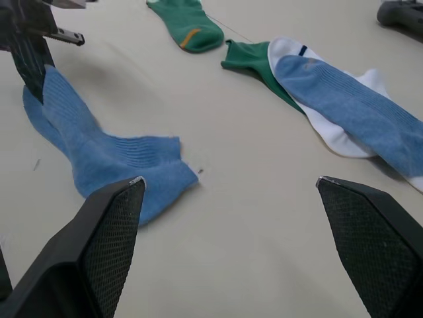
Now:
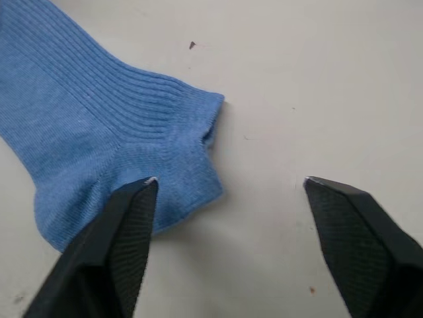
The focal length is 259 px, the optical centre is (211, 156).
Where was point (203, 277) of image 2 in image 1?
out of view
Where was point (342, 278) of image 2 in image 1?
on the gripper
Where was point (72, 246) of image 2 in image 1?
on the gripper
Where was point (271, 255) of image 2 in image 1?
out of view
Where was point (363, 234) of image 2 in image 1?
on the gripper
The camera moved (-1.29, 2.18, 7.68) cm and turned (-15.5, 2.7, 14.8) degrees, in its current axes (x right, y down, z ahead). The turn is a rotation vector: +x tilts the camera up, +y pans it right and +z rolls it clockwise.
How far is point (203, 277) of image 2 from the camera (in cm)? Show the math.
Same point in image 1: out of view, so can't triangulate
Estimated depth ≈ 10.7 cm
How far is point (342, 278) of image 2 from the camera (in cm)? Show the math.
Same point in image 1: it moves with the camera, so can't triangulate
Estimated depth ≈ 7.5 cm
